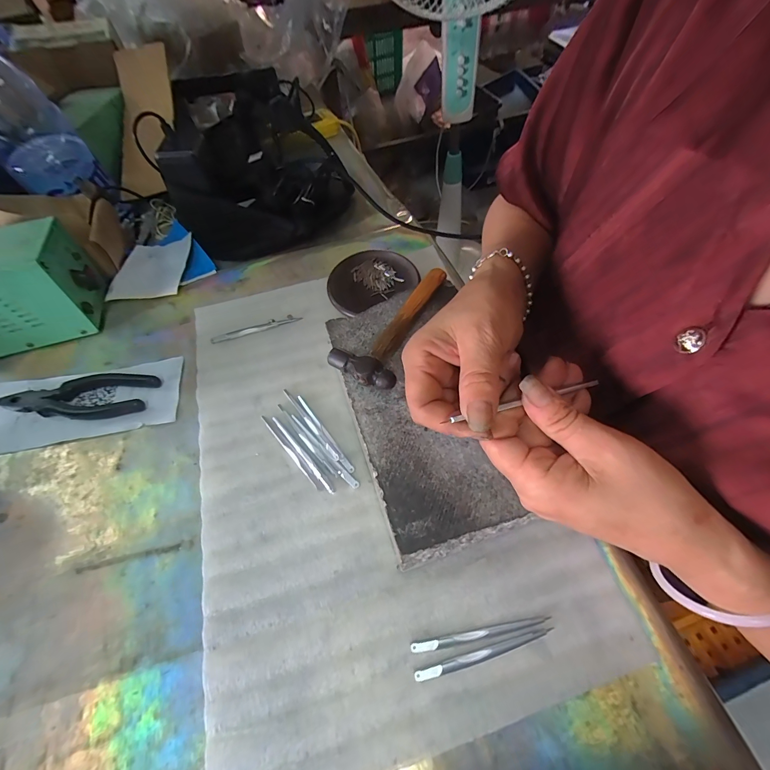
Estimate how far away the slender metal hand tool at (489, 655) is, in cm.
25.8
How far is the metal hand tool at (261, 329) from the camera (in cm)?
42.3
